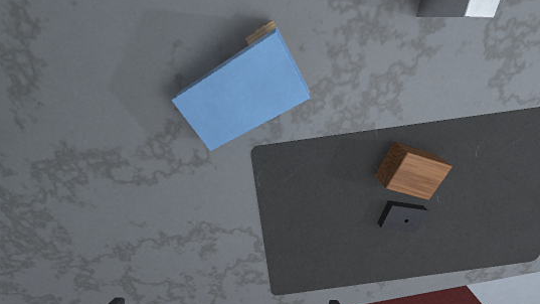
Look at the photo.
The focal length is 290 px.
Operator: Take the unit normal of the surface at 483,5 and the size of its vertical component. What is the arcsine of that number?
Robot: Approximately 90 deg.
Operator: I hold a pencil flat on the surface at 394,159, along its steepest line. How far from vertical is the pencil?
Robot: Approximately 0 deg.
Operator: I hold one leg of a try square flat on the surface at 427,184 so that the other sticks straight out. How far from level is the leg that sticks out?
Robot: Approximately 90 deg.
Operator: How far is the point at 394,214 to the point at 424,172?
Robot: Approximately 9.5 cm.
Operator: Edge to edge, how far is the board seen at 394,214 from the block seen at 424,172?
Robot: Approximately 3.2 cm.
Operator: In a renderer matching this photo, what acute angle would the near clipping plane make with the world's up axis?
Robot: Approximately 66 deg.
